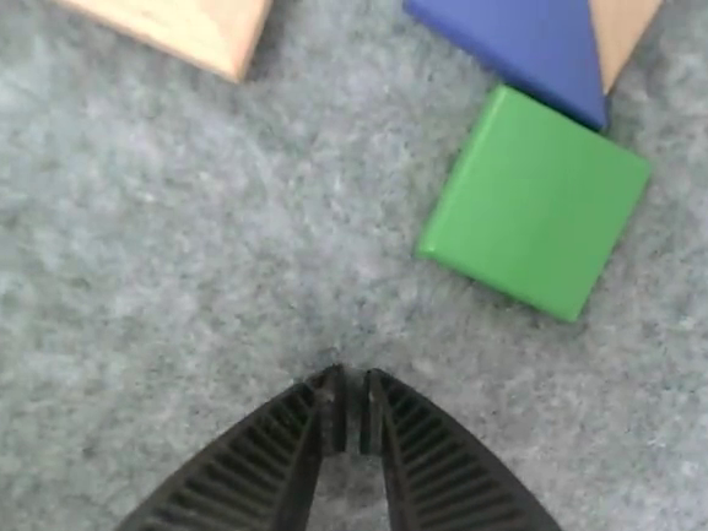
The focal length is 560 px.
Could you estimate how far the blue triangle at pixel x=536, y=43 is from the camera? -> 10.6 centimetres.
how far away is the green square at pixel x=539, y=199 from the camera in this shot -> 11.0 centimetres.
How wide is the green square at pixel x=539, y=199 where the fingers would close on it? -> 3.7 centimetres.
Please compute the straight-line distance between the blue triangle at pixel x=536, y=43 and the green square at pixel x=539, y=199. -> 2.9 centimetres.
